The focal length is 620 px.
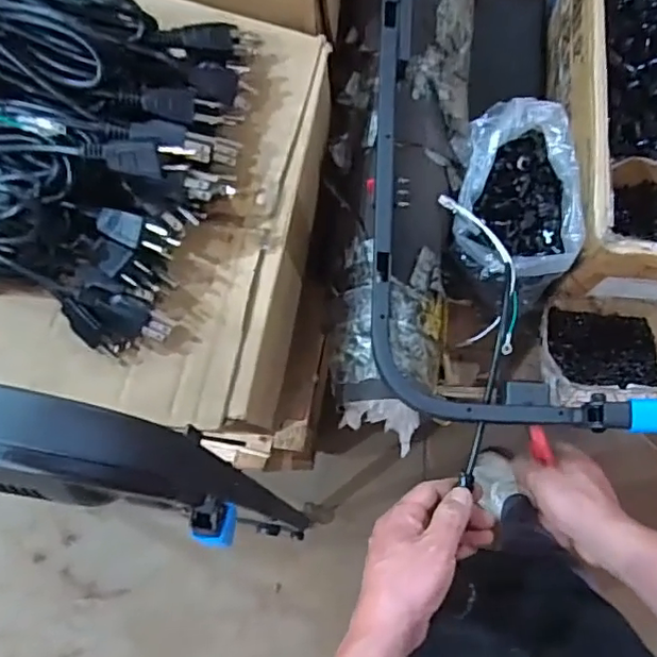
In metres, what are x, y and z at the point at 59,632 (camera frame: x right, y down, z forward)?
(-0.541, 0.639, 1.387)

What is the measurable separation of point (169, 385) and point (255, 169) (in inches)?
7.46

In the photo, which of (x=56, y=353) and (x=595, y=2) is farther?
(x=595, y=2)

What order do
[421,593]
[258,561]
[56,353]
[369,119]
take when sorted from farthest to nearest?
[258,561] → [369,119] → [56,353] → [421,593]

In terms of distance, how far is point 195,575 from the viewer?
1.433 metres

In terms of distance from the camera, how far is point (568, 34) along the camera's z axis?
69.4cm

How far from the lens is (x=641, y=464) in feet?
4.644

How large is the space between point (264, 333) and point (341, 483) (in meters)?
0.944

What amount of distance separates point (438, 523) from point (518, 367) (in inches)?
13.84

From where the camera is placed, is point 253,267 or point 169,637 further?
point 169,637

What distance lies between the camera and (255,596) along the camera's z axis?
136.2cm

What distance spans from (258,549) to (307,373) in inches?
31.69

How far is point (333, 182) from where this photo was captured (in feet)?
1.996

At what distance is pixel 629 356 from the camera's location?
0.706 metres

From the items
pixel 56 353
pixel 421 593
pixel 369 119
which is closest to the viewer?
pixel 421 593

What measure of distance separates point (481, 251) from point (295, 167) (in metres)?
0.192

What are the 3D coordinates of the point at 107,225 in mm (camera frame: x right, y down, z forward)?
(-150, -70, 494)

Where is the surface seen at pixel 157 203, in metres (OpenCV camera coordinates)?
(-0.116, -0.088, 0.493)

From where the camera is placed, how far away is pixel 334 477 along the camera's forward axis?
138.4cm

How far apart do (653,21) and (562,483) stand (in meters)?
0.637

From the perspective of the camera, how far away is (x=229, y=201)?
0.548m

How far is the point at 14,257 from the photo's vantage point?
1.683 ft

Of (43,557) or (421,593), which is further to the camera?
(43,557)
